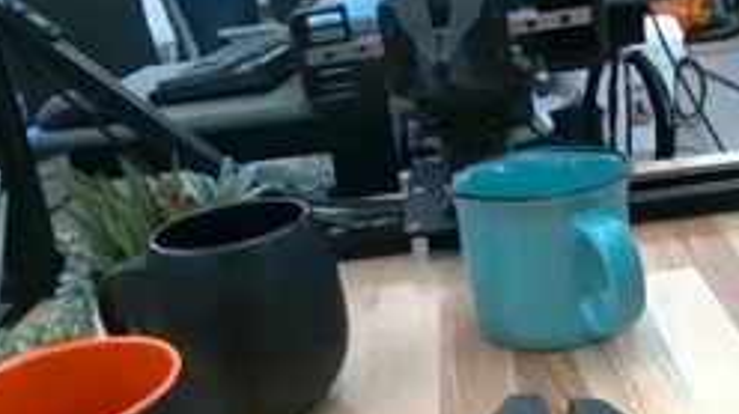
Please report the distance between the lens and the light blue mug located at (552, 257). About 0.537 m.
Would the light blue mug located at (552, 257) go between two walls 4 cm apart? No.
